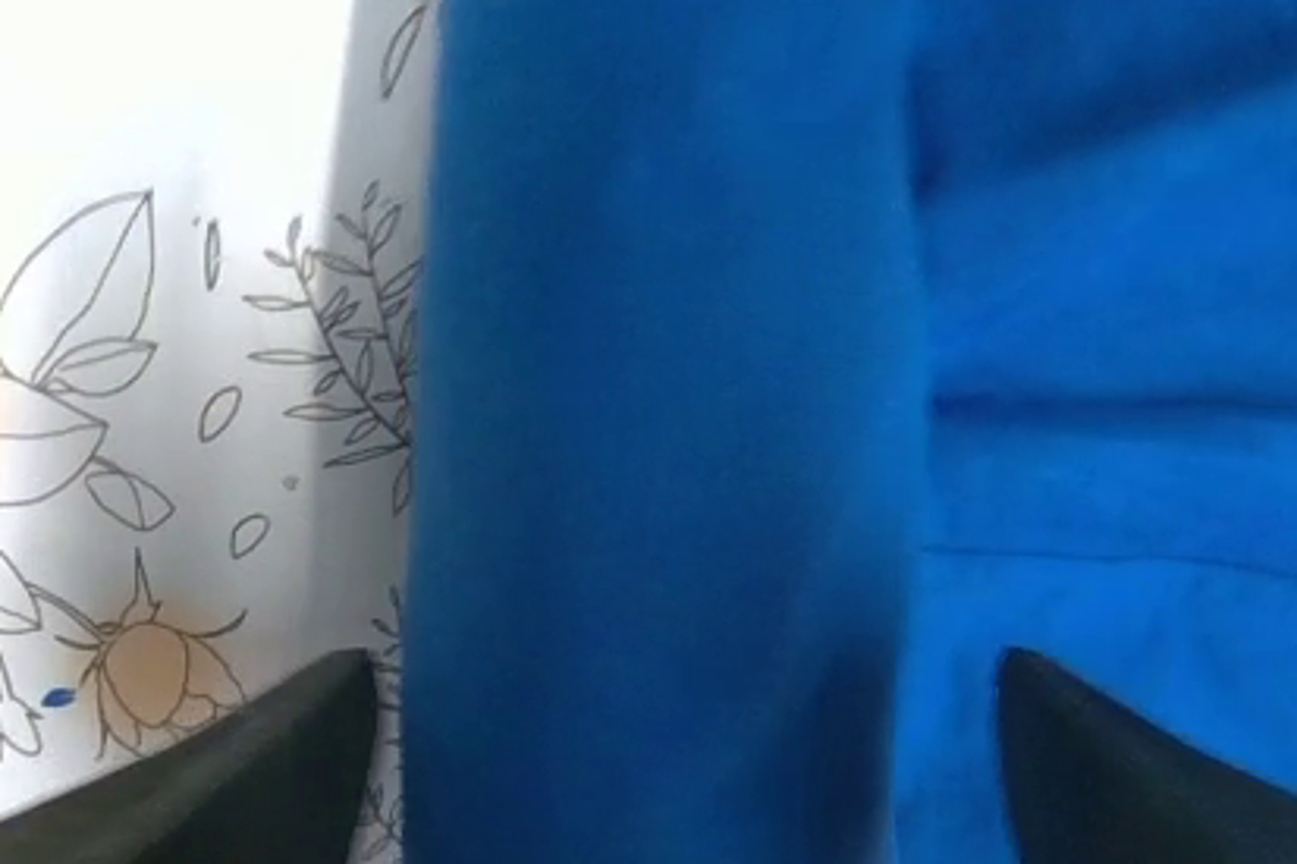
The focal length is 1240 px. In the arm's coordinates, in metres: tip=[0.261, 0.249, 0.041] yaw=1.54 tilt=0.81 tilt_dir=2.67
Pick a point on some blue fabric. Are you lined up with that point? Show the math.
Blue fabric: pixel (968, 224)
Spot straight below the gripper: (683, 678)
Offset right in the picture ≈ 0.048 m
Offset up in the picture ≈ 0.056 m
Picture right, in the arm's axes = (cos(yaw), sin(yaw)) = (cos(1.54), sin(1.54)) = (0.031, 1.000)
Picture up, in the arm's axes = (-sin(yaw), cos(yaw)) = (-1.000, 0.031)
Move = offset right × picture right + offset up × picture up = 0.048 × (0.031, 1.000) + 0.056 × (-1.000, 0.031) = (-0.055, 0.050) m
Goal = tip + move = (0.261, 0.249) + (-0.055, 0.050) = (0.206, 0.299) m
Length of the move = √((-0.055)² + 0.050²) = 0.074 m
Lined up (within 0.02 m)? 0.074 ≥ 0.02, so no
